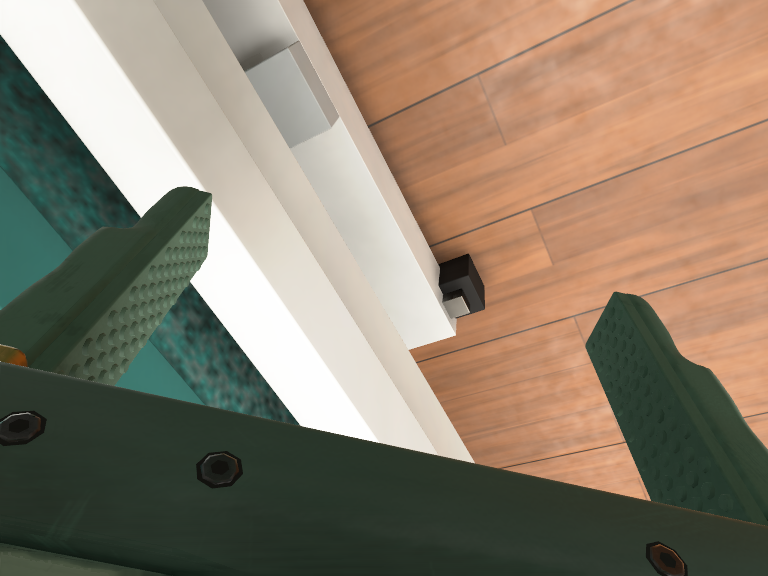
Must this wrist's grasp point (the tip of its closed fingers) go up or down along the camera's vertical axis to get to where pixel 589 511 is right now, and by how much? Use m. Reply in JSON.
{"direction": "down", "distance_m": 0.031}

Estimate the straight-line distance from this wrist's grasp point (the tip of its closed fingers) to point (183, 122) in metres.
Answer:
0.17

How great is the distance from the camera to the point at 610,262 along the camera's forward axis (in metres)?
1.12

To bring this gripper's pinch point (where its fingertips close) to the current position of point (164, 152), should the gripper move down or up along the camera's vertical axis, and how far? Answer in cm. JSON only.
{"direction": "up", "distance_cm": 5.7}

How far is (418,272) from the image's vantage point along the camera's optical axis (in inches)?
40.78

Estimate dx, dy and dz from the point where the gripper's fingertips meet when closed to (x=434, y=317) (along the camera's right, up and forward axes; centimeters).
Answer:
(9.3, -6.3, 93.4)

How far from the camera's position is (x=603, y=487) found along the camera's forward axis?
58.47 inches

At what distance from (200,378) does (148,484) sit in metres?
0.28

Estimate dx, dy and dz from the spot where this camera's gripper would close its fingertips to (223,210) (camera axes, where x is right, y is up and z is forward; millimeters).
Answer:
(-85, 33, 113)

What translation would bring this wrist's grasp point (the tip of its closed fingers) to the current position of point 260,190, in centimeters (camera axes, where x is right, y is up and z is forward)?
(-7.5, 5.0, 15.1)

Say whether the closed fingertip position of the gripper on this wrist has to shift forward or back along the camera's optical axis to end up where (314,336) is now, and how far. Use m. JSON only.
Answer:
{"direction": "forward", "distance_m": 0.153}

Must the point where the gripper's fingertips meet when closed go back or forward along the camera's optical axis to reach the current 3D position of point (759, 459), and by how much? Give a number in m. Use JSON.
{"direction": "back", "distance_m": 0.051}

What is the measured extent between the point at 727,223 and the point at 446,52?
24.55 inches

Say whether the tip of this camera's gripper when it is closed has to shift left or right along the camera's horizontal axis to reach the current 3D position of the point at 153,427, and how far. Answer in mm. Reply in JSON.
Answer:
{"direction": "left", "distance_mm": 32}

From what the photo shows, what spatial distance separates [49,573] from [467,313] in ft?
3.50

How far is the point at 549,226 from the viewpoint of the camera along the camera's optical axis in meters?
1.10

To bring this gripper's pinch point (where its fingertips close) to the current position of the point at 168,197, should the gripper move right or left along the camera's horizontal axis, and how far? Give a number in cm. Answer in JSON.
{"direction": "left", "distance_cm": 6.0}

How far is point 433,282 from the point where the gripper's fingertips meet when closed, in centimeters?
93.2

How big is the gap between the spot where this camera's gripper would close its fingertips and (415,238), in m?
0.92

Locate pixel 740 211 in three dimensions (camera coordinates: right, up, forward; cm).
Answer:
(66.9, 14.4, 103.0)
